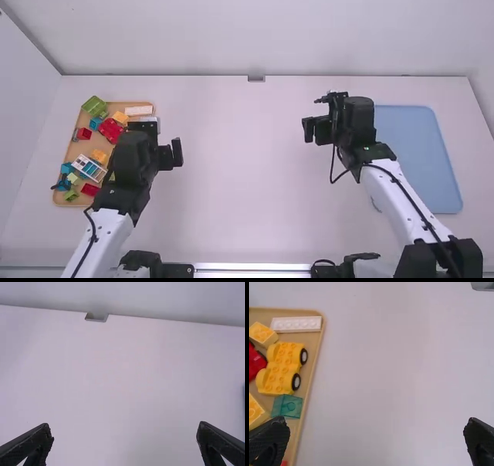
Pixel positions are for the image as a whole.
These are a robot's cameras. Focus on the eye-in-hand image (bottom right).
will need to grip the translucent teal brick at x=287, y=407, how wide is it
(A) 0.9 cm
(B) 4.2 cm
(C) 0.4 cm
(D) 2.0 cm
-> (B) 4.2 cm
